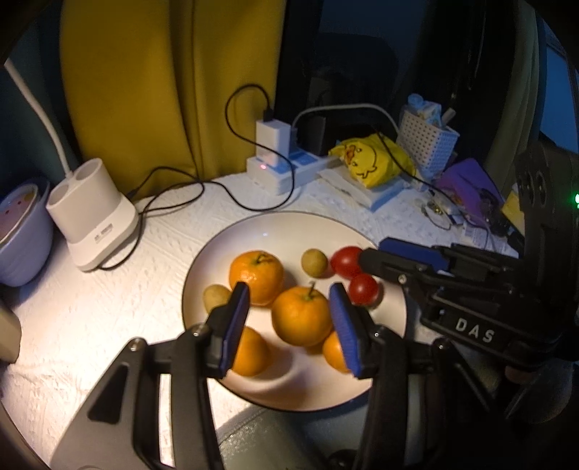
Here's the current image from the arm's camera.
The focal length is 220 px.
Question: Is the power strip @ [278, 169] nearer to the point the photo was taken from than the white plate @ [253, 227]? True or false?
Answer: False.

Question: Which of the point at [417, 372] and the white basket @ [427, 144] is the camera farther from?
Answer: The white basket @ [427, 144] is further.

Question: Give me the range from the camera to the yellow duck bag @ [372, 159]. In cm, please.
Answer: 27.4 cm.

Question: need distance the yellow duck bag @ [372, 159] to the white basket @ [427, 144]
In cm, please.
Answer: ~15.9 cm

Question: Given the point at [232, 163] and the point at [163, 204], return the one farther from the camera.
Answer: My answer is the point at [232, 163].

